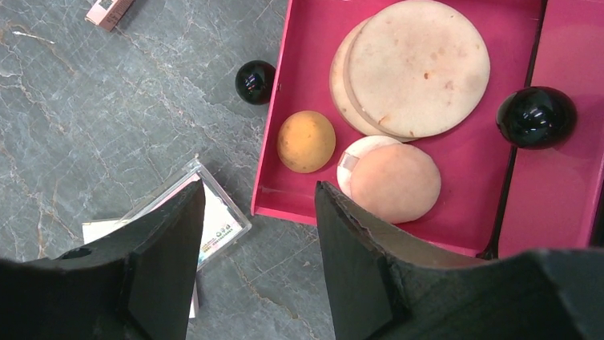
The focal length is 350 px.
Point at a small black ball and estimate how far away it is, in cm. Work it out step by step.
Position in the image: (537, 111)
Endpoints: (536, 87), (536, 148)
Size in the image = 148 − 87 = 61 px
Physical size ≈ 2.9 cm
Depth = focal length × physical size / size in the image = 350 × 2.9 / 61 = 16.6 cm
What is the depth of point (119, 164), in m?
0.269
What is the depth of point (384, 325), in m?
0.066
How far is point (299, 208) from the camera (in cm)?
24.1
